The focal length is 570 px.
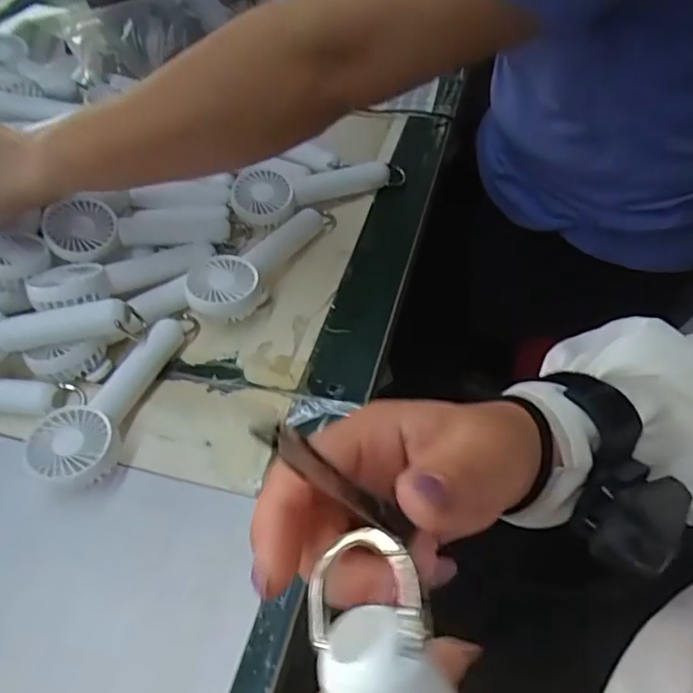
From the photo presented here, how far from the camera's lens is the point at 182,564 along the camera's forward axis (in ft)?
1.166

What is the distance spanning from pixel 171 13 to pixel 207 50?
304mm

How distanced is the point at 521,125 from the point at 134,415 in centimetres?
46.7

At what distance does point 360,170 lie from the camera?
21.08 inches

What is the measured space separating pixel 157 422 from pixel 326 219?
0.775 feet

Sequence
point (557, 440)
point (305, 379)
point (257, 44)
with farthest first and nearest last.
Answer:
point (305, 379) > point (257, 44) > point (557, 440)

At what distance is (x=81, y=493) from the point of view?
387mm

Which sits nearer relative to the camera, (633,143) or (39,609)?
(39,609)

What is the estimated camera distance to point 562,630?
331 millimetres

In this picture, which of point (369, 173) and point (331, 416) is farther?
point (369, 173)

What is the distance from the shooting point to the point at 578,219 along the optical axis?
0.584m

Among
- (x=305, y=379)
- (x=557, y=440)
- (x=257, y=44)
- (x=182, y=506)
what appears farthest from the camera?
(x=305, y=379)

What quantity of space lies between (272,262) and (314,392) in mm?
131

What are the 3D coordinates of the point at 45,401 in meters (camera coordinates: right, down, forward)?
(-0.223, 0.041, 0.421)

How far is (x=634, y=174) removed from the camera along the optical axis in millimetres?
530

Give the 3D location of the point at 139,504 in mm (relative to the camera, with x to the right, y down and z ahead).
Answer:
(-139, 106, 381)

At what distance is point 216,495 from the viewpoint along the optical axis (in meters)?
0.376

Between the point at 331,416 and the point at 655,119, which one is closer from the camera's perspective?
the point at 331,416

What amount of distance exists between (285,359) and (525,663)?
25.3 cm

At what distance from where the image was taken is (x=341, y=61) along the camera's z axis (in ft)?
1.173

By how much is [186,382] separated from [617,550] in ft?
1.016

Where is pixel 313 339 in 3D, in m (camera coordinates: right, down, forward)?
(-0.026, -0.005, 0.440)

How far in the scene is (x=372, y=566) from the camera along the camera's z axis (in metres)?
0.181
